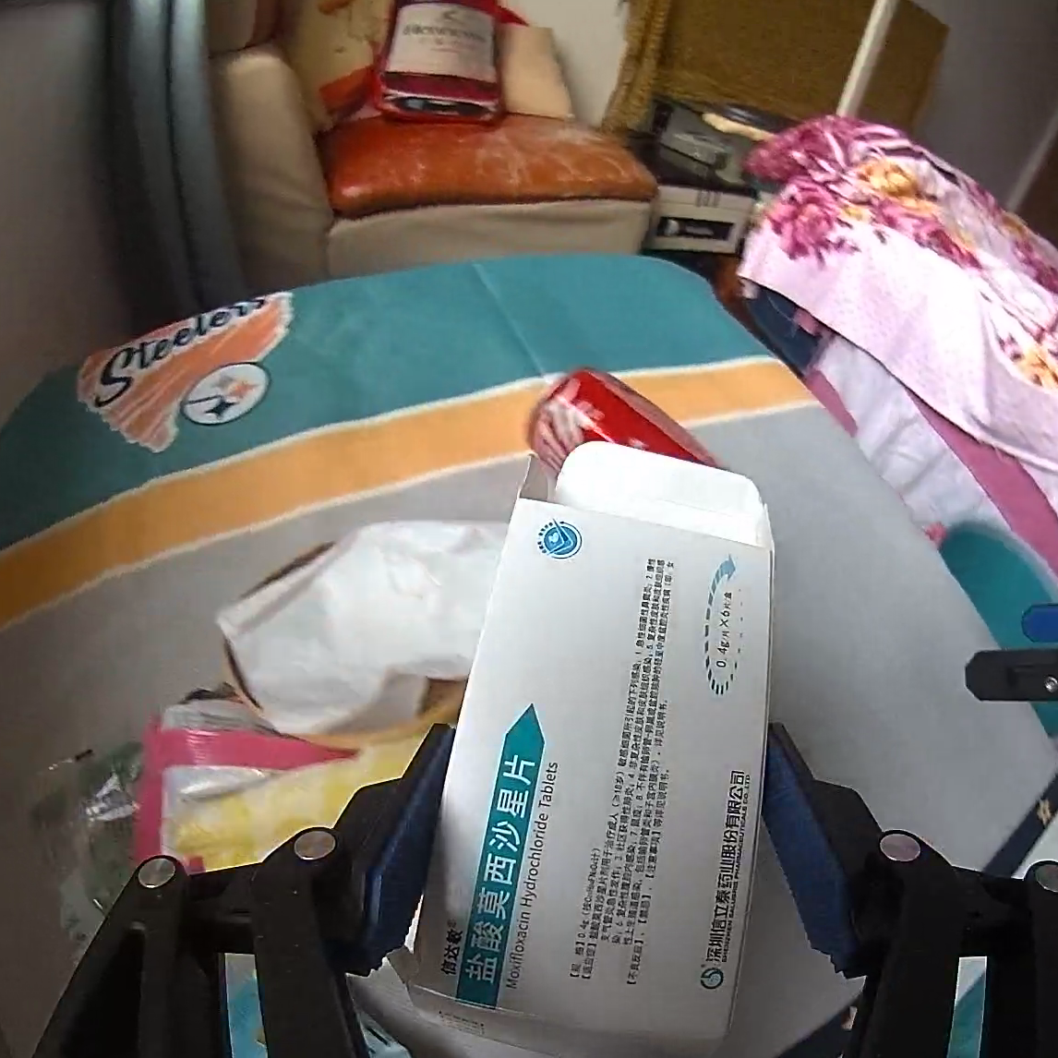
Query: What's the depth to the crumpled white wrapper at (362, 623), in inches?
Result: Approximately 7.7 in.
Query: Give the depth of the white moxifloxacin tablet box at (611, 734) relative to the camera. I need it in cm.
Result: The white moxifloxacin tablet box at (611, 734) sits about 10.0 cm away.
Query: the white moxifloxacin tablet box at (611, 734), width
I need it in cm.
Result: 5.7 cm wide.
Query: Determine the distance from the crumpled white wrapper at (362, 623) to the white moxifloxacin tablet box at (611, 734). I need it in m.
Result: Approximately 0.133 m.
